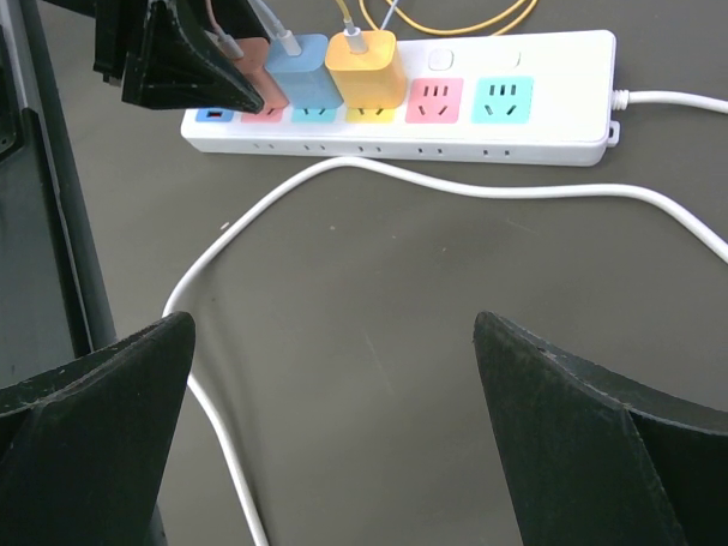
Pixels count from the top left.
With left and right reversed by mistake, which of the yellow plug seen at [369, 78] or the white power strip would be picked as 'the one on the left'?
the white power strip
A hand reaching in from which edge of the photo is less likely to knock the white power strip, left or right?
left
